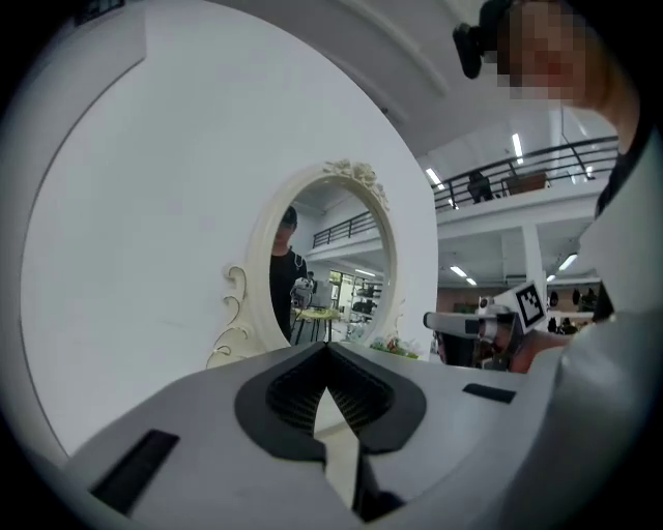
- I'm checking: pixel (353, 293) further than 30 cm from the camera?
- Yep
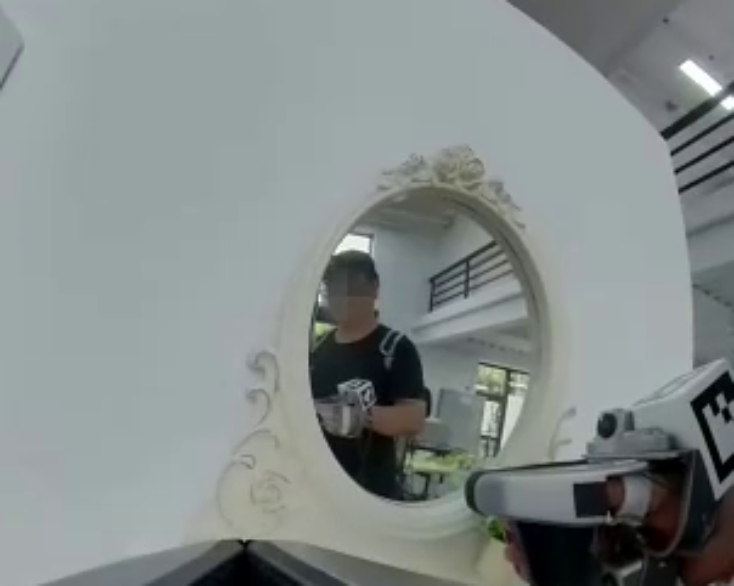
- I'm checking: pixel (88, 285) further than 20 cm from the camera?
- Yep
